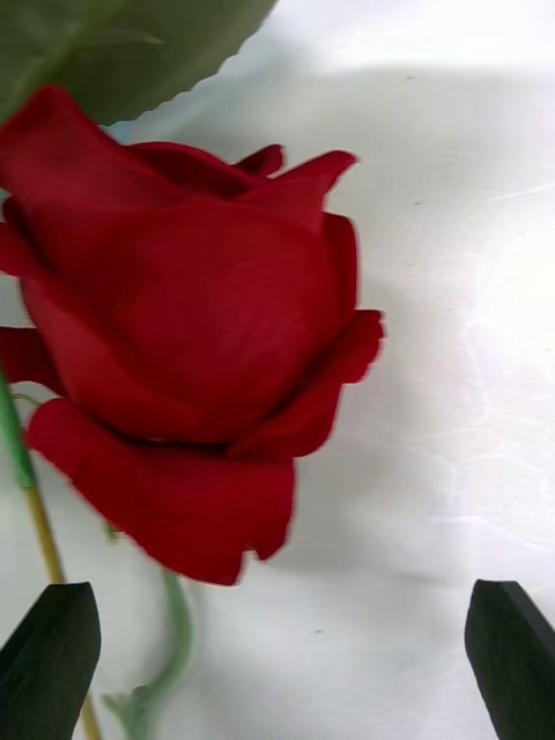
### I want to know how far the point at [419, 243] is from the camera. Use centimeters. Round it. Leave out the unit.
12

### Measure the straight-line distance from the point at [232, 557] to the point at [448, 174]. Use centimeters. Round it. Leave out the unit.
11

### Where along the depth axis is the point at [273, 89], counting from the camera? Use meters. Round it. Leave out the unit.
0.13

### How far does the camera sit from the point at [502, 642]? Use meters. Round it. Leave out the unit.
0.08

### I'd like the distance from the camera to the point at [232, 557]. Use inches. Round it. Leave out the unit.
3

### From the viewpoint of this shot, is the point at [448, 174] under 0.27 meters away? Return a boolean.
True

